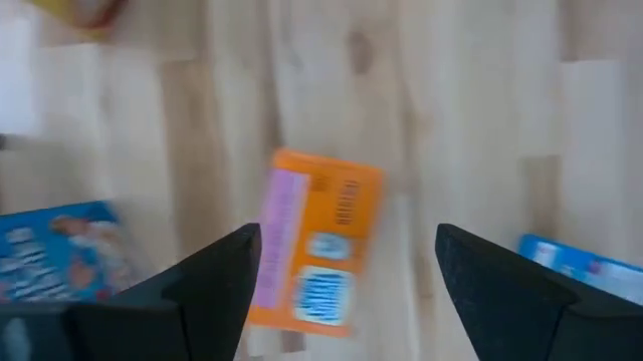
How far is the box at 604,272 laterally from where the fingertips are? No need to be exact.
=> Just about 6 inches to the right.
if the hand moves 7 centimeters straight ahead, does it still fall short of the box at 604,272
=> Nope.
